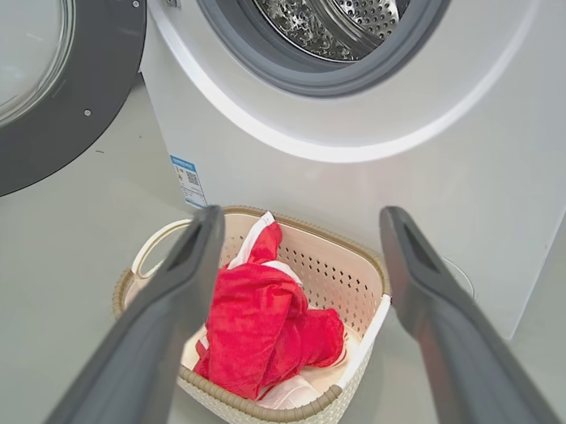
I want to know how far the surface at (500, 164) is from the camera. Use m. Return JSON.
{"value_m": 0.359}
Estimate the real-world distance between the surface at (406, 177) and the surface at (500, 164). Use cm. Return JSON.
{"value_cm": 9.6}
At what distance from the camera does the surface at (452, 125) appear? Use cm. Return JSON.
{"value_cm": 36.4}
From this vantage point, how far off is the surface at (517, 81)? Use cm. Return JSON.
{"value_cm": 30.8}
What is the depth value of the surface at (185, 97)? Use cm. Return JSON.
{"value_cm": 57.8}
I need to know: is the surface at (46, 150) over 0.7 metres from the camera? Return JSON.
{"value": false}
